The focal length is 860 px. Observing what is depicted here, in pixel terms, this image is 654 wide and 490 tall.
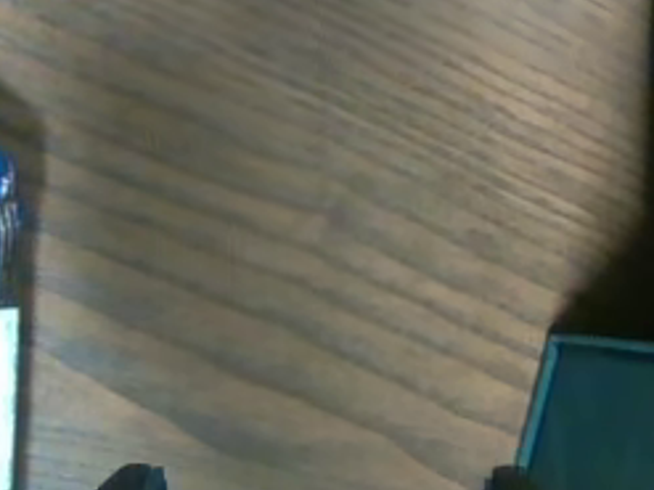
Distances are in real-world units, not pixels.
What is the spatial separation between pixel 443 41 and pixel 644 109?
0.268 ft

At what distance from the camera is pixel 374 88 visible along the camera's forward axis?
0.255 meters

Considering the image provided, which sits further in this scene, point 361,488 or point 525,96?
point 525,96

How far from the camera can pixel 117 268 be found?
0.735ft

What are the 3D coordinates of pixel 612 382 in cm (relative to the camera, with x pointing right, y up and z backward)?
(8.2, -3.9, -25.0)

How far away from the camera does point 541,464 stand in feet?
0.868

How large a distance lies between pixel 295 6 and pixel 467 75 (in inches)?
2.35

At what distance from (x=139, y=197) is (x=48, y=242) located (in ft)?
0.084

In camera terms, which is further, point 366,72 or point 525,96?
point 525,96

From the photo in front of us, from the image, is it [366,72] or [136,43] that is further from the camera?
[366,72]

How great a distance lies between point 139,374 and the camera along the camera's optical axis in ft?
0.742

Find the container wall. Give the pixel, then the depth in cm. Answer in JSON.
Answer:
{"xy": [644, 470], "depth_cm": 22.9}

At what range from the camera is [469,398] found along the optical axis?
26.6 cm

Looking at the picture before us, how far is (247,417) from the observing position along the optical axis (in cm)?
23.8

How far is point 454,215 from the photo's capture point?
0.265 metres

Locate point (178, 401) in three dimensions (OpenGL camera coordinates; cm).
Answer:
(-3.9, -4.1, -23.0)

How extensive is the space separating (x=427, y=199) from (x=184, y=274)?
78mm

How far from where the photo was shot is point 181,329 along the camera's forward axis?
23.1 centimetres
